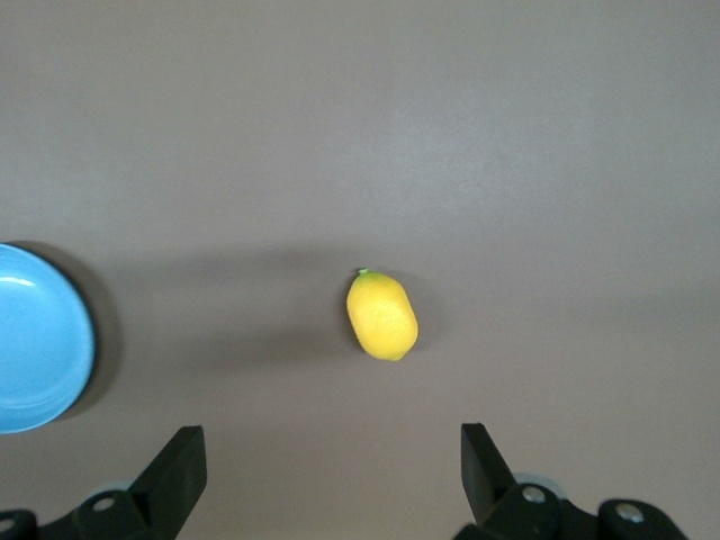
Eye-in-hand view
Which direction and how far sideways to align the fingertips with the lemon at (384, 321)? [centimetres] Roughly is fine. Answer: Right: 3 cm.
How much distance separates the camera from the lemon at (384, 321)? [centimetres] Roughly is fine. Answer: 39 cm.
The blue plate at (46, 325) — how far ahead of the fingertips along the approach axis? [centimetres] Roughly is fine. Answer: 29 cm.
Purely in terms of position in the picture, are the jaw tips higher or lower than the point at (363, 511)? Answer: Higher.
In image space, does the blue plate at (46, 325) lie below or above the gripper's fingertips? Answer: Above.
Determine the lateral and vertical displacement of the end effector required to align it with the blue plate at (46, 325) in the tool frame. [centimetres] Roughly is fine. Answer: Left: 32 cm, down: 3 cm.
